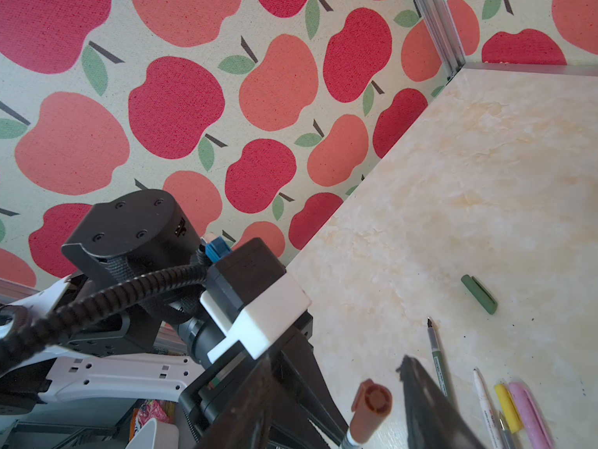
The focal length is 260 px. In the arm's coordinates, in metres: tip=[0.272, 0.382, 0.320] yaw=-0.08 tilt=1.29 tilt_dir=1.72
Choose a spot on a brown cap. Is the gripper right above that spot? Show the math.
Brown cap: at (372, 402)
Spot straight below the gripper: (367, 384)
Error right in the picture: about 0.002 m
Error up in the picture: about -0.007 m
Picture right, in the arm's axes = (cos(yaw), sin(yaw)) = (cos(-0.08), sin(-0.08)) = (0.997, -0.080)
Picture up, in the arm's axes = (-sin(yaw), cos(yaw)) = (0.080, 0.997)
Move = error right * picture right + error up * picture up = 0.002 * (0.997, -0.080) + (-0.007) * (0.080, 0.997) = (0.001, -0.007) m
Goal = tip + move = (0.272, 0.382) + (0.001, -0.007) = (0.273, 0.375) m
Distance to move = sqrt(0.001^2 + (-0.007)^2) = 0.007 m
Lined up (within 0.02 m)? 0.007 < 0.02, so yes
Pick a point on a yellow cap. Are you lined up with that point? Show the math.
Yellow cap: at (505, 399)
Spot straight below the gripper: (367, 384)
Error right in the picture: about 0.007 m
Error up in the picture: about 0.032 m, after correcting for the viewing angle (in raw pixels, the point is below the landing spot)
Picture right, in the arm's axes = (cos(yaw), sin(yaw)) = (cos(-0.08), sin(-0.08)) = (0.997, -0.080)
Picture up, in the arm's axes = (-sin(yaw), cos(yaw)) = (0.080, 0.997)
Move = error right * picture right + error up * picture up = 0.007 * (0.997, -0.080) + 0.032 * (0.080, 0.997) = (0.010, 0.031) m
Goal = tip + move = (0.272, 0.382) + (0.010, 0.031) = (0.282, 0.413) m
Distance to move = sqrt(0.010^2 + 0.031^2) = 0.033 m
Lined up (within 0.02 m)? 0.033 >= 0.02, so no
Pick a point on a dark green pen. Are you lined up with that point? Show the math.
Dark green pen: at (432, 332)
Spot straight below the gripper: (367, 384)
Error right in the picture: about -0.054 m, after correcting for the viewing angle (in raw pixels, the point is right of the landing spot)
Error up in the picture: about 0.116 m
Picture right, in the arm's axes = (cos(yaw), sin(yaw)) = (cos(-0.08), sin(-0.08)) = (0.997, -0.080)
Picture up, in the arm's axes = (-sin(yaw), cos(yaw)) = (0.080, 0.997)
Move = error right * picture right + error up * picture up = -0.054 * (0.997, -0.080) + 0.116 * (0.080, 0.997) = (-0.045, 0.120) m
Goal = tip + move = (0.272, 0.382) + (-0.045, 0.120) = (0.227, 0.502) m
Distance to move = sqrt((-0.045)^2 + 0.120^2) = 0.128 m
Lined up (within 0.02 m)? 0.128 >= 0.02, so no
